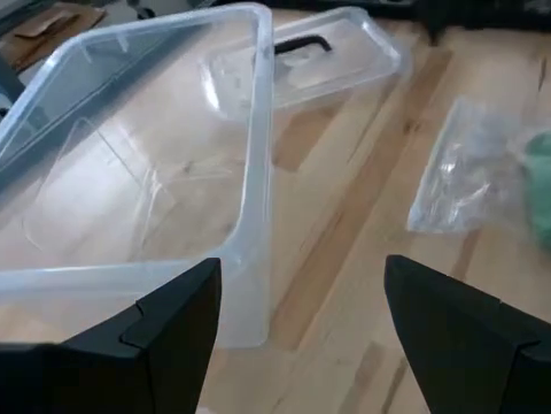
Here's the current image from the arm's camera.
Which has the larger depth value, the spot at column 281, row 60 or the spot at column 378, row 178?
spot at column 281, row 60
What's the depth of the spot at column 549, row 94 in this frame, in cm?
41.5
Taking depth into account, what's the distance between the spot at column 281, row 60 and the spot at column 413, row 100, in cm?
20.6
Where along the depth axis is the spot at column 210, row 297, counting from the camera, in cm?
9.2
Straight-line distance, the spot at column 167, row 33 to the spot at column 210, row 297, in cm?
30.1
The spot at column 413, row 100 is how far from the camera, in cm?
44.3
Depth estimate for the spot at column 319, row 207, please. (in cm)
36.2
